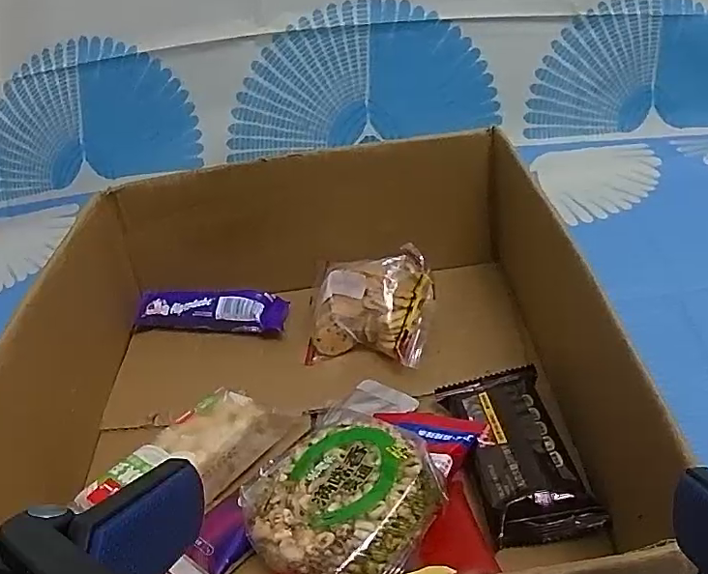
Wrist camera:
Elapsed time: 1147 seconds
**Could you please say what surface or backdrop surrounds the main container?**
It is surrounded by a blue and white covering with a fan-like pattern.

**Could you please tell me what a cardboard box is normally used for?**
Storing or carrying things

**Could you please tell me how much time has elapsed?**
The elapsed time is 1147 seconds.

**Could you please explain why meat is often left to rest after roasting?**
Resting helps the meat keep its juices when it is cut.

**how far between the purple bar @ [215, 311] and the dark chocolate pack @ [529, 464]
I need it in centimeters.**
24.8

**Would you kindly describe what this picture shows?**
An open cardboard box holds several packaged snacks, with parts of a gripper visible at the lower edges and a blue and white patterned covering behind it.

